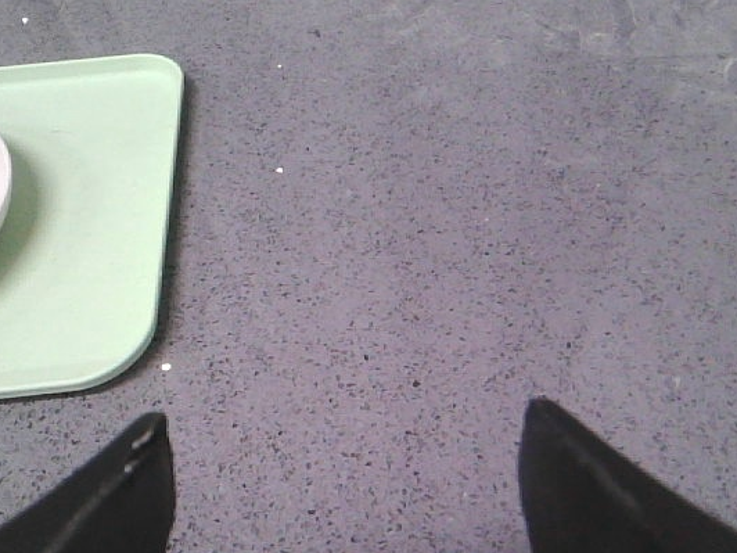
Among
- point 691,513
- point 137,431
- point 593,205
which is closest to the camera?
point 691,513

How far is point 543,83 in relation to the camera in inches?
17.74

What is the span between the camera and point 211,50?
49.2 centimetres

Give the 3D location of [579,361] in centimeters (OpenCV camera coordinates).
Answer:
(9.6, 3.8, 31.6)

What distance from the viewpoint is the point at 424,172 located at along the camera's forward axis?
1.317 feet

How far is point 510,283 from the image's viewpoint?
0.346 meters

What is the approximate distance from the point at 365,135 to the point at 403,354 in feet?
0.535

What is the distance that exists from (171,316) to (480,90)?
9.77 inches

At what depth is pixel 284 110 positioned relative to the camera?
445 millimetres

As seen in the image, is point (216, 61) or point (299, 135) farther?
point (216, 61)

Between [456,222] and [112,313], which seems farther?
[456,222]

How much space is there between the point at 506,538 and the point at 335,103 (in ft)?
0.949

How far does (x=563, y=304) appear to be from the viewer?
0.337m

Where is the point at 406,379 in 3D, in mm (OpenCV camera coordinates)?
(17, 47, 313)

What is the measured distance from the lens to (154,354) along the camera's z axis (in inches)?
12.80

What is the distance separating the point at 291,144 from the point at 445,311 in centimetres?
15.6

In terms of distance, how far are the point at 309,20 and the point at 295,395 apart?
32.1cm

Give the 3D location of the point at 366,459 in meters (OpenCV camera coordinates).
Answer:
(-0.001, 0.077, 0.289)

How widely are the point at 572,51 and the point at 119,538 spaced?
0.460 metres

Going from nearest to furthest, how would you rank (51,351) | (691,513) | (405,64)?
1. (691,513)
2. (51,351)
3. (405,64)

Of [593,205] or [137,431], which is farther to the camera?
[593,205]

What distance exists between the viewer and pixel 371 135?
425 millimetres

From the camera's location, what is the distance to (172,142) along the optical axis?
0.410m
